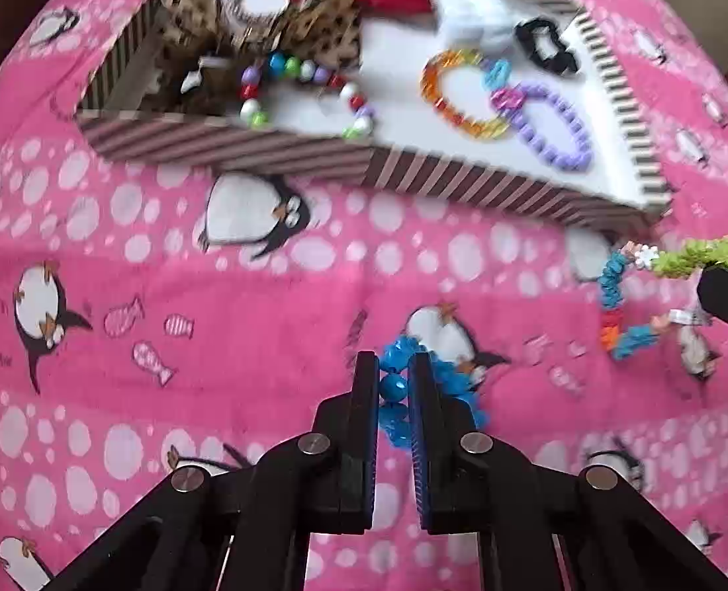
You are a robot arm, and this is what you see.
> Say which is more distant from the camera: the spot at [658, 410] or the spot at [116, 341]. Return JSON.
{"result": "spot at [658, 410]"}
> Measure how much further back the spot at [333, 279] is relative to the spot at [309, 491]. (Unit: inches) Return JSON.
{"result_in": 4.2}
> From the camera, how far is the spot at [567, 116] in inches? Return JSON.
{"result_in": 9.4}
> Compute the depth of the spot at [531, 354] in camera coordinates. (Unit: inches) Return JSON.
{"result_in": 7.4}
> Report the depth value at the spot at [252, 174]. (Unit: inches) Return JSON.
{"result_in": 7.4}
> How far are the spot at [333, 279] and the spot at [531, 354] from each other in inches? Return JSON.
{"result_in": 4.0}
